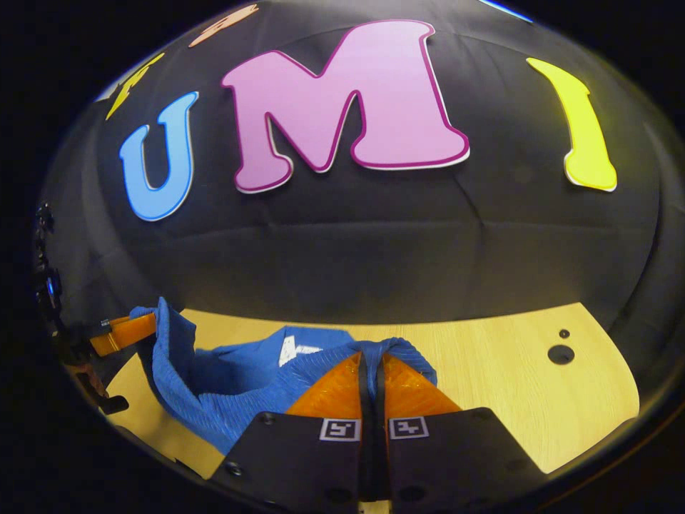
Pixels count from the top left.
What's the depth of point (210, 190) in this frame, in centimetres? Around 35.6 cm.
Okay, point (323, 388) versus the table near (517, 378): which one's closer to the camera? Point (323, 388) is the nearer one.
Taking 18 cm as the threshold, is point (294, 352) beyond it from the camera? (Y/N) Y
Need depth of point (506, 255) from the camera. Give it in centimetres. Its depth is about 29.2 cm.
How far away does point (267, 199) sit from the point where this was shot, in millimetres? Maybe 340 mm.
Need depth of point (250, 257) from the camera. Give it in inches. I'd say 16.3 in.
